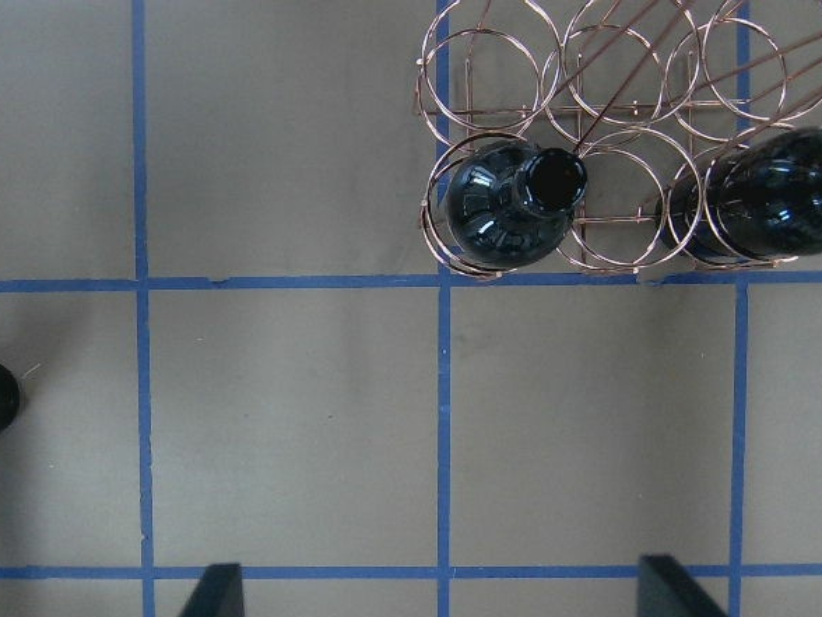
Tell me how much farther the gripper must advance to line up with the basket located at x=594, y=126. -> 36.0 centimetres
left or right of the jaws: the basket located at x=594, y=126 -> right
in gripper frame, up/down to the basket located at x=594, y=126? -> up by 18.8 centimetres
